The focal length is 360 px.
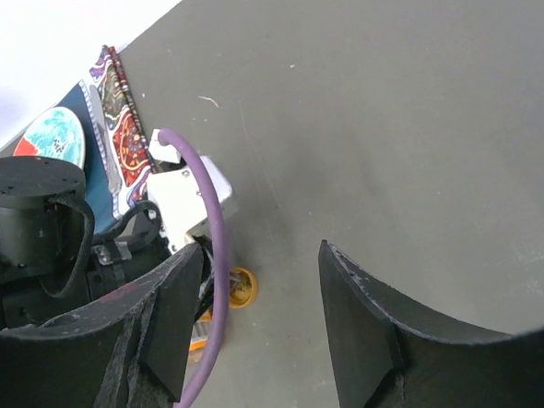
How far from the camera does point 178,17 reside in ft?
1.789

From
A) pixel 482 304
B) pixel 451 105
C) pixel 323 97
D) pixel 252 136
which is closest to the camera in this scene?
pixel 482 304

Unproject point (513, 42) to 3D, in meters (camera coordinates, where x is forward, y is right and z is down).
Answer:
(0.310, 0.209, -0.140)

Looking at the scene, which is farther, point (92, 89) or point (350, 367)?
point (92, 89)

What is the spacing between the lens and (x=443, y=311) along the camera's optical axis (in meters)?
0.292

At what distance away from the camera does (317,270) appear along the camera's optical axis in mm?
351

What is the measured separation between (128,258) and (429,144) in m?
0.269

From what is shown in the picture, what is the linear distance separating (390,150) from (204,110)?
250 mm

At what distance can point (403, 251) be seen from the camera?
12.47 inches

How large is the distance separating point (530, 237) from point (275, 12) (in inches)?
14.72

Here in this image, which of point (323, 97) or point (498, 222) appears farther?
point (323, 97)

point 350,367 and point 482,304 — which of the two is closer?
point 350,367

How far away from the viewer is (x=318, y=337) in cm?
33.7

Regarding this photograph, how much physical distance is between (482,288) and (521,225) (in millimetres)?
57

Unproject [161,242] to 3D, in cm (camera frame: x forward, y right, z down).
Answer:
(27.0, -8.3, 2.9)

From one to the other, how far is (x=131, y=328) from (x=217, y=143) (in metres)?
0.393

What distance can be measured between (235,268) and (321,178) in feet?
0.430

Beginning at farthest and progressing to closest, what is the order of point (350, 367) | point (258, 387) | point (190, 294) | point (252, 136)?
point (252, 136) → point (258, 387) → point (190, 294) → point (350, 367)

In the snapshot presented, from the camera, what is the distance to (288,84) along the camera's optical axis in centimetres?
41.6

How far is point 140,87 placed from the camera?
55.1 cm

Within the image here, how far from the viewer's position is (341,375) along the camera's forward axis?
10.8cm

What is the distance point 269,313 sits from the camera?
36.6cm

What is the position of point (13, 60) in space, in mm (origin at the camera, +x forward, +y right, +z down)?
(603, -441, -244)
